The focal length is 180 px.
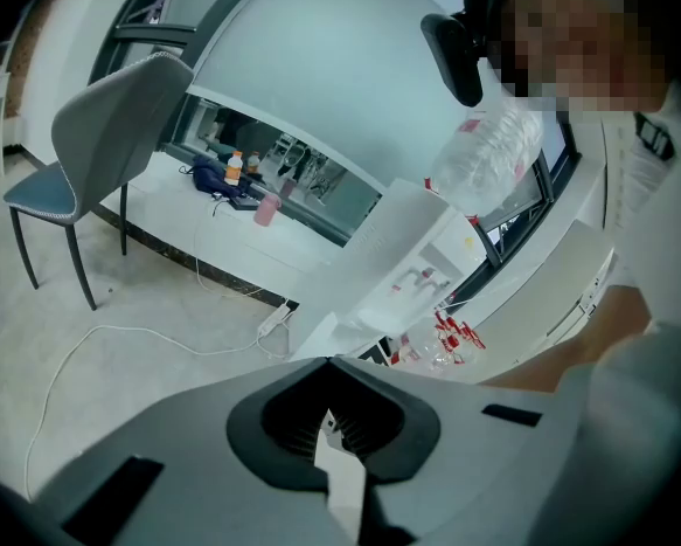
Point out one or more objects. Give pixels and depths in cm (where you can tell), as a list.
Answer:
- power strip (277, 315): 84.9 cm
- white water dispenser (422, 264)
- clear water bottle (493, 152)

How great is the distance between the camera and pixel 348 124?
2.399ft

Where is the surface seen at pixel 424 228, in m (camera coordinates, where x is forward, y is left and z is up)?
(0.383, -0.195, 0.102)

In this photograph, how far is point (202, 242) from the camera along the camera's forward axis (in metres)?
0.666

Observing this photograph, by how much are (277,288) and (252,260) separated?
0.189 meters

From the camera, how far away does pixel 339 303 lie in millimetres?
572

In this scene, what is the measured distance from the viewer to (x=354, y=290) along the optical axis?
0.531m

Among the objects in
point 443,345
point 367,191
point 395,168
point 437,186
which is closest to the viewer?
point 437,186

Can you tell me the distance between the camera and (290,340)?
2.634 ft

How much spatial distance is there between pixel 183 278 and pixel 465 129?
1.253 m

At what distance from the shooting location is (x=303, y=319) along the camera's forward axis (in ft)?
2.501

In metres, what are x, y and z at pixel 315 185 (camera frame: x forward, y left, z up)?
(0.992, 0.145, 0.530)

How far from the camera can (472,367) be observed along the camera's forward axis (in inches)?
44.97

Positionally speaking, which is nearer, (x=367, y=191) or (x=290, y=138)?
(x=290, y=138)

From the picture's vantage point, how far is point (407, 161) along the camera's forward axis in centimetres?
86.0

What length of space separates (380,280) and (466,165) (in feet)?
1.278

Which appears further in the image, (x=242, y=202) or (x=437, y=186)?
(x=242, y=202)

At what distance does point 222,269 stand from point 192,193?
0.376 metres
